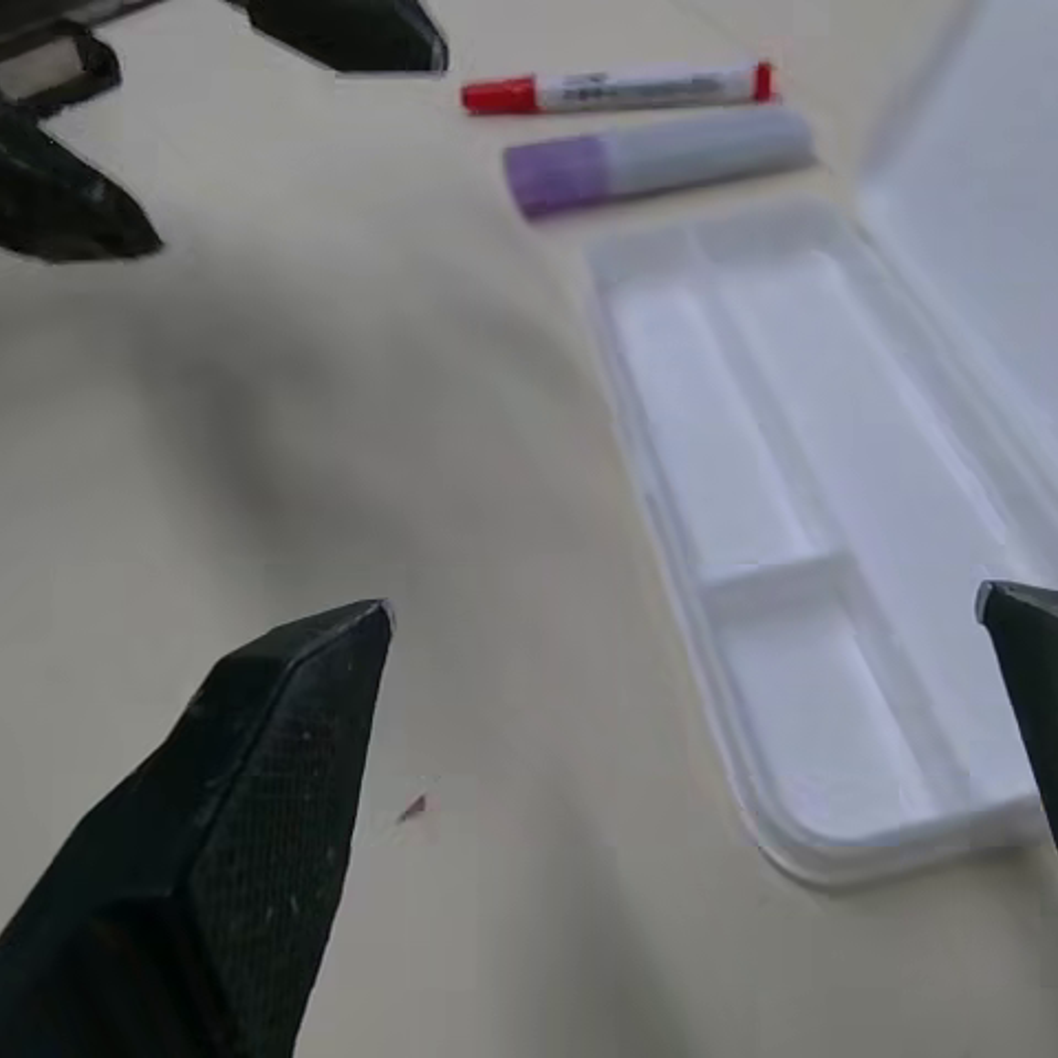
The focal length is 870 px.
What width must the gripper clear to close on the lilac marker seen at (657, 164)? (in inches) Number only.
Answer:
1.0
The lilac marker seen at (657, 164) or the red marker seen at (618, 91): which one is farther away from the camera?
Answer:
red marker
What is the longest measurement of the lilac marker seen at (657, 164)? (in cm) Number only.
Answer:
11.1
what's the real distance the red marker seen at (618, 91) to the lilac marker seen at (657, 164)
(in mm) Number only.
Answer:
71
